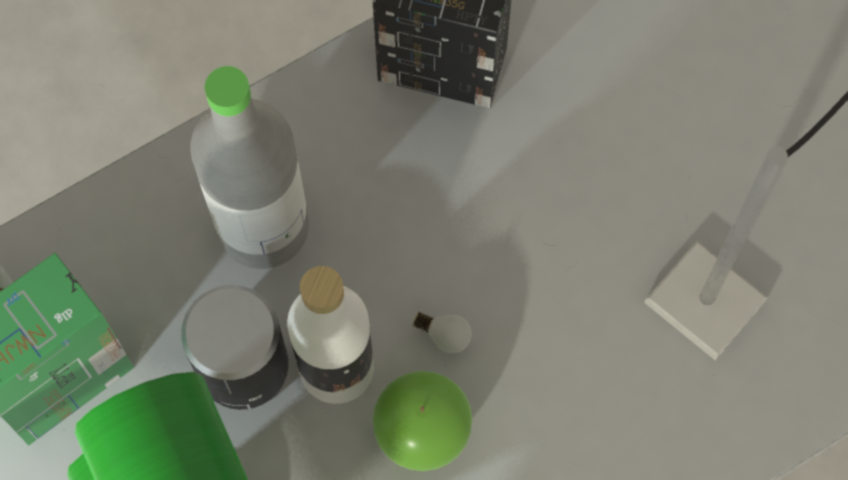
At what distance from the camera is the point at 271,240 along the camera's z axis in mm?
1530

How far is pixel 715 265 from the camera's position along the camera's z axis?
1.48m

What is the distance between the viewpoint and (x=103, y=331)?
57.02 inches

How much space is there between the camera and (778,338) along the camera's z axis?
157.7cm

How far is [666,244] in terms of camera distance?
63.03 inches

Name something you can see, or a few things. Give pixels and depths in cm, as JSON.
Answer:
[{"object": "bottle", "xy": [331, 337], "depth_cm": 140.6}, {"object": "can", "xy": [236, 346], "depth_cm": 146.2}]

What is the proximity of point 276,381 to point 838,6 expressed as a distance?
1.898ft

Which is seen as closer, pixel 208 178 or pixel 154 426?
pixel 154 426

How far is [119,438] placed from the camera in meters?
1.24

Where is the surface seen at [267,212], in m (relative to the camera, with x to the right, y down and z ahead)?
(-0.118, -0.021, 1.467)

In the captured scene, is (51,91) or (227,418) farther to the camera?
(51,91)

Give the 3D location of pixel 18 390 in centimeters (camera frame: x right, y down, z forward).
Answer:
(-29.7, 11.0, 142.9)

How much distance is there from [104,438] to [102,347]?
9.44 inches

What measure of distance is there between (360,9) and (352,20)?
0.70 inches

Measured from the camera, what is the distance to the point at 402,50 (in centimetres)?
156.8

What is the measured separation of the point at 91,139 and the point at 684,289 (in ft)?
3.35

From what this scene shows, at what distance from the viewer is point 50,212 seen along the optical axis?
1.61 meters

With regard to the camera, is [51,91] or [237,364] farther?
[51,91]
